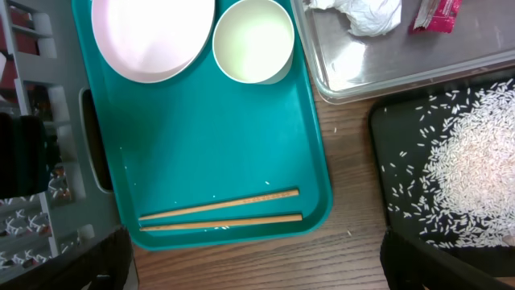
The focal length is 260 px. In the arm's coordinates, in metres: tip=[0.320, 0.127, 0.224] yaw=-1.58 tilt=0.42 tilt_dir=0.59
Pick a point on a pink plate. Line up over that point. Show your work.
Pink plate: at (150, 32)
Where the gripper would land: (302, 156)
Offset right in the image ≈ -0.208 m
Offset up in the image ≈ 0.163 m
Image right, in the arm's axes = (cos(yaw), sin(yaw)) = (cos(-1.58), sin(-1.58)) = (-0.009, -1.000)
Image up, in the arm's axes = (-sin(yaw), cos(yaw)) = (1.000, -0.009)
Move = offset right × image right + offset up × image up = -0.208 × (-0.009, -1.000) + 0.163 × (1.000, -0.009) = (0.165, 0.207) m
Target = tip + move = (0.320, 0.127) + (0.165, 0.207) = (0.485, 0.334) m
Distance to move = √(0.165² + 0.207²) = 0.265 m
Lined up already (within 0.02 m)? 0.265 ≥ 0.02, so no
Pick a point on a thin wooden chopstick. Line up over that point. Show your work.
Thin wooden chopstick: at (288, 193)
Where the gripper would land: (302, 156)
Offset right in the image ≈ -0.017 m
Offset up in the image ≈ -0.046 m
Image right, in the arm's axes = (cos(yaw), sin(yaw)) = (cos(-1.58), sin(-1.58)) = (-0.009, -1.000)
Image up, in the arm's axes = (-sin(yaw), cos(yaw)) = (1.000, -0.009)
Move = offset right × image right + offset up × image up = -0.017 × (-0.009, -1.000) + (-0.046) × (1.000, -0.009) = (-0.046, 0.017) m
Target = tip + move = (0.320, 0.127) + (-0.046, 0.017) = (0.274, 0.144) m
Distance to move = √((-0.046)² + 0.017²) = 0.049 m
Lined up already (within 0.02 m)? 0.049 ≥ 0.02, so no
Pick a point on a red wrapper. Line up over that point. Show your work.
Red wrapper: at (437, 15)
Where the gripper would land: (302, 156)
Offset right in the image ≈ 0.119 m
Offset up in the image ≈ 0.136 m
Image right, in the arm's axes = (cos(yaw), sin(yaw)) = (cos(-1.58), sin(-1.58)) = (-0.009, -1.000)
Image up, in the arm's axes = (-sin(yaw), cos(yaw)) = (1.000, -0.009)
Move = offset right × image right + offset up × image up = 0.119 × (-0.009, -1.000) + 0.136 × (1.000, -0.009) = (0.135, -0.120) m
Target = tip + move = (0.320, 0.127) + (0.135, -0.120) = (0.455, 0.007) m
Distance to move = √(0.135² + (-0.120)²) = 0.181 m
Lined up already (within 0.02 m)? 0.181 ≥ 0.02, so no
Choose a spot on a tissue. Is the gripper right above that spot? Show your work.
Tissue: at (372, 14)
Where the gripper would land: (302, 156)
Offset right in the image ≈ 0.068 m
Offset up in the image ≈ 0.145 m
Image right, in the arm's axes = (cos(yaw), sin(yaw)) = (cos(-1.58), sin(-1.58)) = (-0.009, -1.000)
Image up, in the arm's axes = (-sin(yaw), cos(yaw)) = (1.000, -0.009)
Move = offset right × image right + offset up × image up = 0.068 × (-0.009, -1.000) + 0.145 × (1.000, -0.009) = (0.144, -0.069) m
Target = tip + move = (0.320, 0.127) + (0.144, -0.069) = (0.464, 0.058) m
Distance to move = √(0.144² + (-0.069)²) = 0.160 m
Lined up (within 0.02 m)? 0.160 ≥ 0.02, so no
